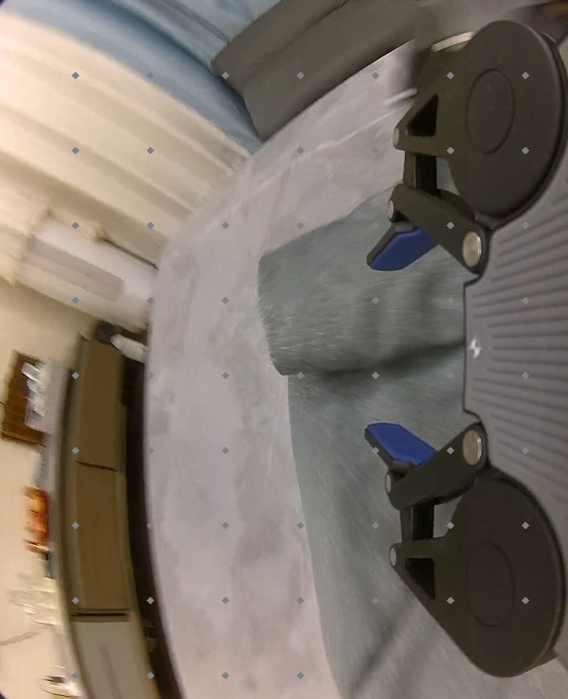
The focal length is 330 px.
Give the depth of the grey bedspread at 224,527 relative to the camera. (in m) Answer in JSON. {"value_m": 0.289}
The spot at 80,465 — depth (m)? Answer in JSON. {"value_m": 0.986}
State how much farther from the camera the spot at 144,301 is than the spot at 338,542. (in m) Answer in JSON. {"value_m": 1.367}
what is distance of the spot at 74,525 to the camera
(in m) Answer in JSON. {"value_m": 0.857}
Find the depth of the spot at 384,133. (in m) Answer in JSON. {"value_m": 0.313}
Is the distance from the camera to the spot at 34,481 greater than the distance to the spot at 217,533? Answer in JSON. {"value": true}
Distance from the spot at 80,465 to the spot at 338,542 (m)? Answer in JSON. {"value_m": 1.126}
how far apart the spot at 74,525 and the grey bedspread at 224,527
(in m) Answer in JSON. {"value_m": 0.967}
